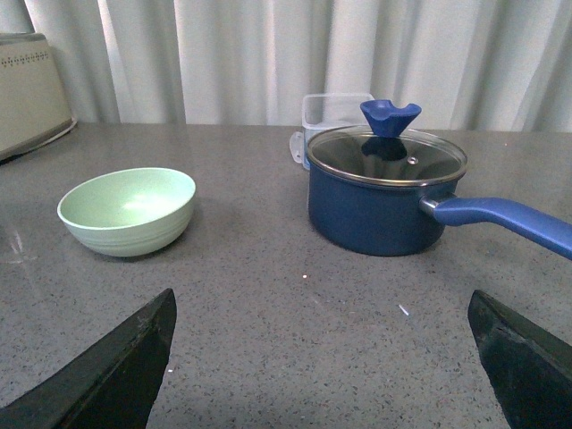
(1) To tow the long blue handle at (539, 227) over to the dark blue saucepan, which way should the robot drag it, left or right?
Options: right | left
Solution: left
(2) Suppose the frame were flipped horizontally; would the dark blue saucepan then be leftward of the long blue handle?
Options: yes | no
Solution: no
(3) If the green bowl at (126, 212) is the target, which direction of camera turn would worsen the aim, right or left?
Options: right | left
Solution: right
